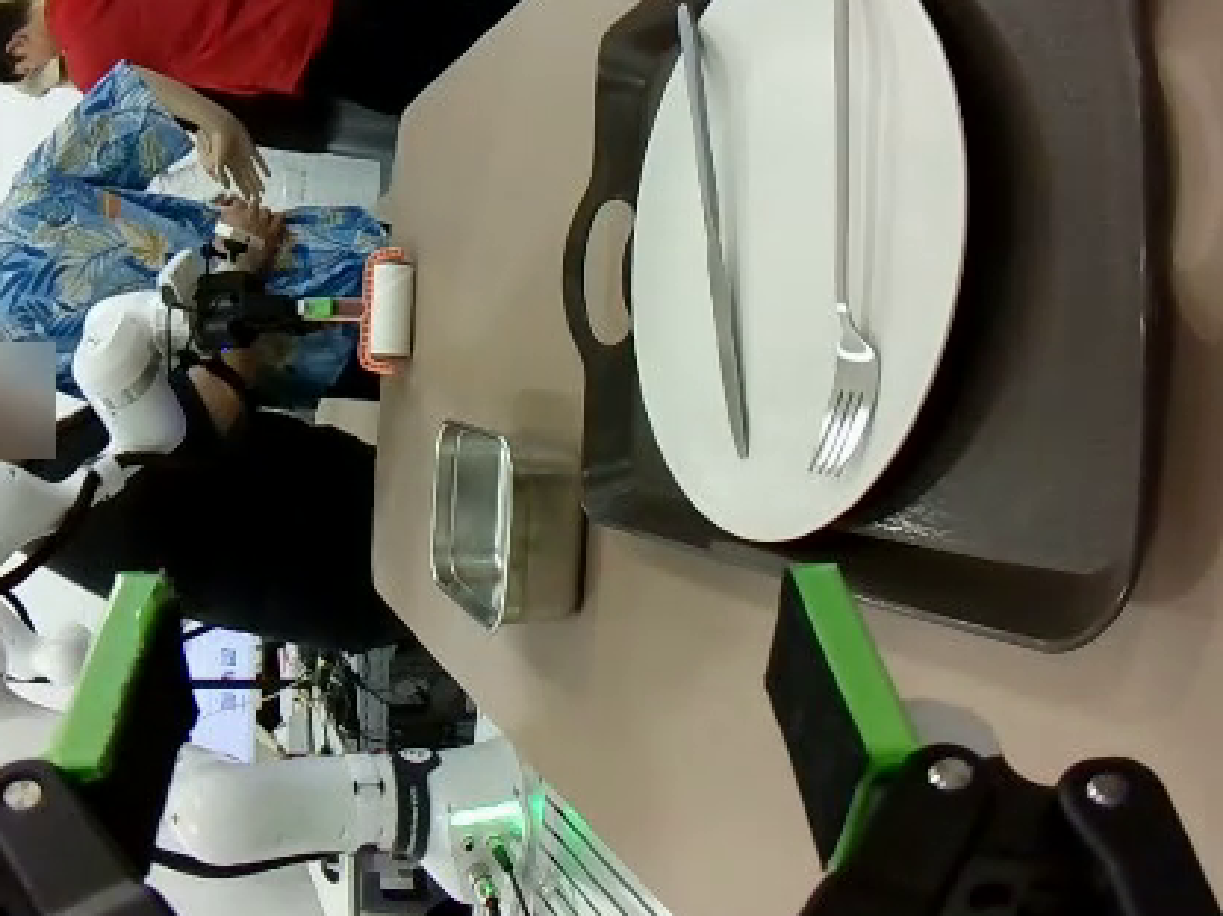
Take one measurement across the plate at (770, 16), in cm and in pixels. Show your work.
Real size ≈ 20.9 cm
Opposite edges: (748, 536), (830, 45)
Apparent size = √((830 - 748)² + (536 - 45)²) = 498 px
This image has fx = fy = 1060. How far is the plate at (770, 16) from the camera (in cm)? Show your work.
Distance from the camera = focal length · real size / apparent size = 1060 · 20.9 / 498 = 44.5 cm
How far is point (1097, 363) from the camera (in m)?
0.29
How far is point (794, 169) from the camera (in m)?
0.44
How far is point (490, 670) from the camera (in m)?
0.82
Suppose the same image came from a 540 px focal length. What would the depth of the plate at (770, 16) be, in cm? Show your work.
Distance from the camera = focal length · real size / apparent size = 540 · 20.9 / 498 = 22.7 cm
